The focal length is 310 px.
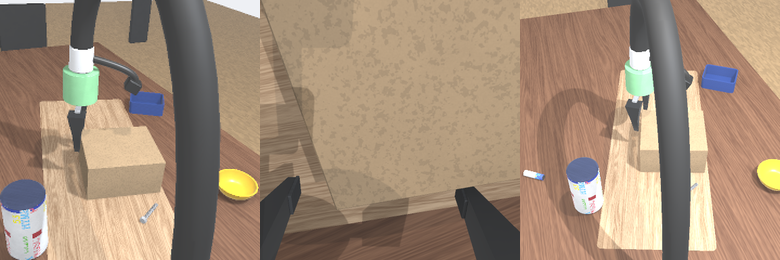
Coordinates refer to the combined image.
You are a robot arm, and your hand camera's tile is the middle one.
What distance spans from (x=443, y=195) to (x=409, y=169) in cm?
11.8

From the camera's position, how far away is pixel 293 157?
0.225m

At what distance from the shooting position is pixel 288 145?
220mm

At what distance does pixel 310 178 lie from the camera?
0.765ft

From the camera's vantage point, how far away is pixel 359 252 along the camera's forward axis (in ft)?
0.887

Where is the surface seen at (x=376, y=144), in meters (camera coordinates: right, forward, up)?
(-0.006, 0.129, -0.006)

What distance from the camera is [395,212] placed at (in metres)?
0.250

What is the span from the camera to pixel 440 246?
0.269 m

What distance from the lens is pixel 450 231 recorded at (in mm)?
261

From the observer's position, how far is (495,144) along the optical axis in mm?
131

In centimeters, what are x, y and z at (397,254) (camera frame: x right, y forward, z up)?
(0.6, 27.2, -10.9)

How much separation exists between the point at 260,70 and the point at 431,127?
0.126 meters

